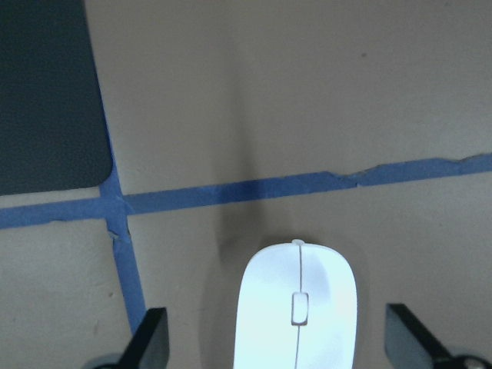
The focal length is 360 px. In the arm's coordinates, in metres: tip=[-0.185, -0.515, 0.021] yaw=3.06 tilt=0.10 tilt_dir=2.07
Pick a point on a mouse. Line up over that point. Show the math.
Mouse: pixel (296, 318)
Going straight down, the gripper lands at: (272, 308)
Offset right in the picture ≈ 0.011 m
Offset up in the picture ≈ -0.005 m
Picture right, in the arm's axes = (cos(yaw), sin(yaw)) = (cos(3.06), sin(3.06)) = (-0.997, 0.082)
Picture up, in the arm's axes = (-sin(yaw), cos(yaw)) = (-0.082, -0.997)
Move = offset right · picture right + offset up · picture up = 0.011 · (-0.997, 0.082) + (-0.005) · (-0.082, -0.997) = (-0.011, 0.006) m
New position = tip + move = (-0.185, -0.515) + (-0.011, 0.006) = (-0.196, -0.509) m
Distance to move = √((-0.011)² + 0.006²) = 0.013 m
Already lined up (within 0.02 m)? 0.013 < 0.02, so yes
